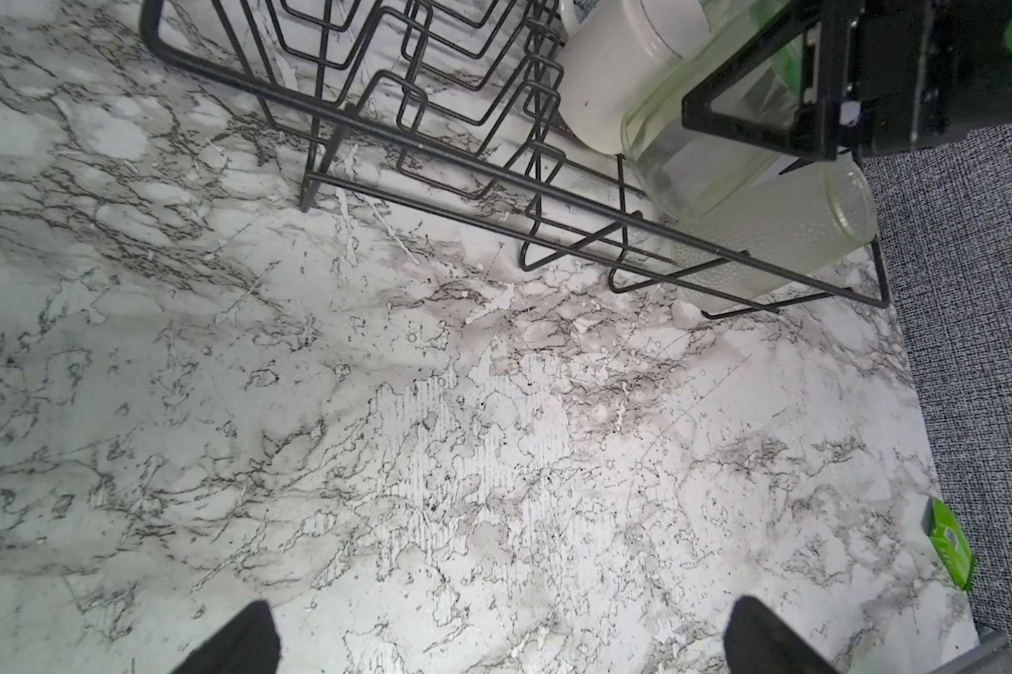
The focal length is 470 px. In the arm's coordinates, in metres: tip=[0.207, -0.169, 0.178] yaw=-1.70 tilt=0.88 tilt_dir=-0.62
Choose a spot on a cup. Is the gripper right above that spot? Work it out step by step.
Cup: at (643, 27)
Spot straight below the gripper: (327, 550)
Gap right in the picture ≈ 0.128 m
Gap up in the picture ≈ 0.267 m
Picture right, in the arm's axes = (cos(yaw), sin(yaw)) = (cos(-1.70), sin(-1.70)) = (-0.129, -0.992)
Picture up, in the arm's axes = (-sin(yaw), cos(yaw)) = (0.992, -0.129)
Move = gap right × picture right + gap up × picture up = 0.128 × (-0.129, -0.992) + 0.267 × (0.992, -0.129) = (0.248, -0.161) m
Target = tip + move = (0.207, -0.169) + (0.248, -0.161) = (0.455, -0.330) m
Length of the move = √(0.248² + (-0.161)²) = 0.296 m
Lined up (within 0.02 m)? 0.296 ≥ 0.02, so no
